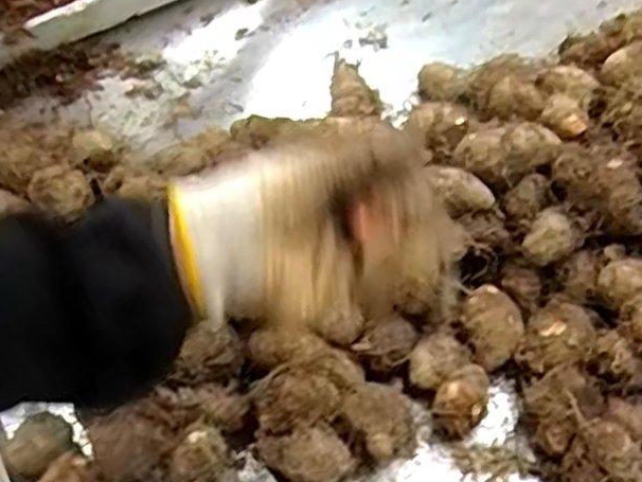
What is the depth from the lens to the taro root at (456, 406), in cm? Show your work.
Edge pixels: (461, 367), (461, 439)
Actual size across the line of sight ≈ 4.8 cm
Size in pixels = 439 - 367 = 72 px
Focal length ≈ 790 px
Depth = focal length × actual size / size in pixels = 790 × 4.8 / 72 = 52.7 cm
